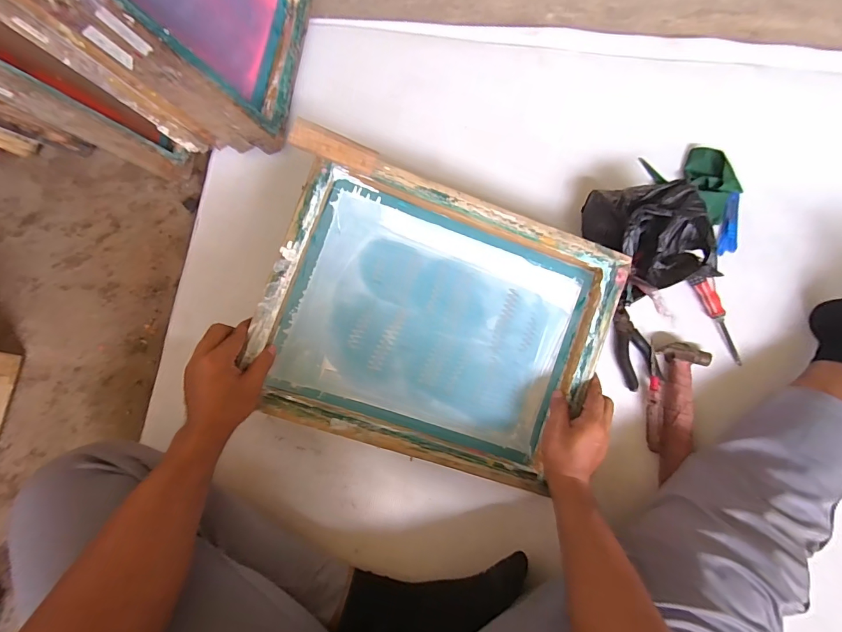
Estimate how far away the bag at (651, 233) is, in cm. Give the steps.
Endpoints: (582, 235), (715, 236)
Physical size ~ 20.9 cm
Size in pixels = sqrt((715 - 582)**2 + (236 - 235)**2) = 133 px
Focal length ~ 400 px
Depth = focal length * physical size / size in pixels = 400 * 20.9 / 133 = 62.9 cm
